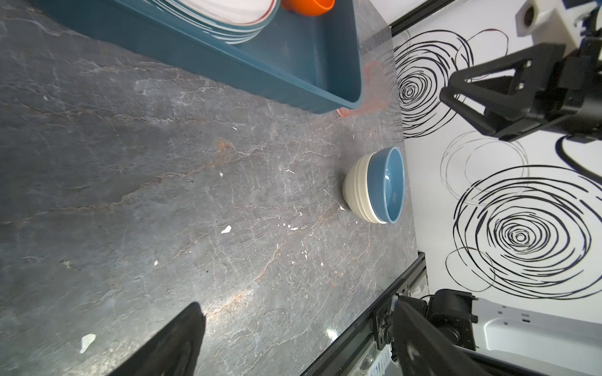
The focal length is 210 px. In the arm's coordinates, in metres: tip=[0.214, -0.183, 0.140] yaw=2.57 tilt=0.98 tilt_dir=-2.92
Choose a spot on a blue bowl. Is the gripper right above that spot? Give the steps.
Blue bowl: at (385, 167)
Going straight down, the gripper lands at: (185, 272)
Offset right in the image ≈ 0.229 m
Offset up in the image ≈ 0.115 m
Image right, in the arm's axes = (cos(yaw), sin(yaw)) = (cos(2.57), sin(2.57)) = (-0.841, 0.541)
Image up, in the arm's axes = (-sin(yaw), cos(yaw)) = (-0.541, -0.841)
Move = offset right × image right + offset up × image up = 0.229 × (-0.841, 0.541) + 0.115 × (-0.541, -0.841) = (-0.255, 0.027) m
New position = tip + move = (0.214, -0.183) + (-0.255, 0.027) = (-0.041, -0.156) m
Length of the move = √((-0.255)² + 0.027²) = 0.256 m
Lined up (within 0.02 m)? 0.256 ≥ 0.02, so no
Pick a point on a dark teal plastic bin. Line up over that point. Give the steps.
Dark teal plastic bin: at (298, 65)
Going straight down, the gripper lands at: (185, 272)
Offset right in the image ≈ 0.134 m
Offset up in the image ≈ 0.262 m
Image right, in the arm's axes = (cos(yaw), sin(yaw)) = (cos(2.57), sin(2.57)) = (-0.841, 0.541)
Image up, in the arm's axes = (-sin(yaw), cos(yaw)) = (-0.541, -0.841)
Move = offset right × image right + offset up × image up = 0.134 × (-0.841, 0.541) + 0.262 × (-0.541, -0.841) = (-0.254, -0.148) m
New position = tip + move = (0.214, -0.183) + (-0.254, -0.148) = (-0.040, -0.331) m
Length of the move = √((-0.254)² + (-0.148)²) = 0.294 m
Lined up already (within 0.02 m)? 0.294 ≥ 0.02, so no
